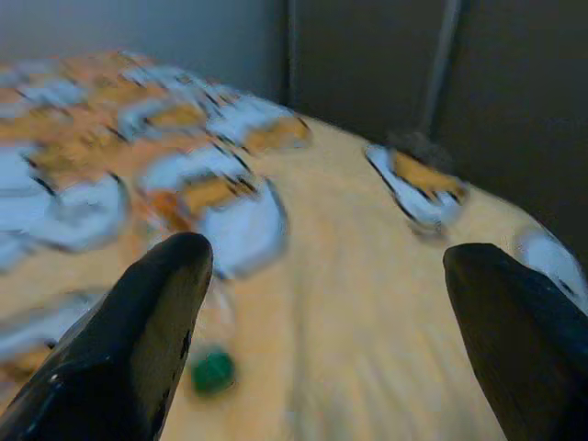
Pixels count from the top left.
Query: The spot at pixel 331,316 and the green-capped bottle at pixel 213,368: which one is nearer to the camera?
Result: The green-capped bottle at pixel 213,368 is nearer the lens.
Query: The spot at pixel 20,144 and the spot at pixel 342,319: which one is nearer to the camera?
Result: The spot at pixel 342,319 is nearer the lens.
Query: The spot at pixel 423,421 and the spot at pixel 443,191: which one is nearer to the camera?
Result: The spot at pixel 423,421 is nearer the lens.
Query: The spot at pixel 25,62 and the spot at pixel 388,409: which one is nearer to the camera?
Result: The spot at pixel 388,409 is nearer the lens.
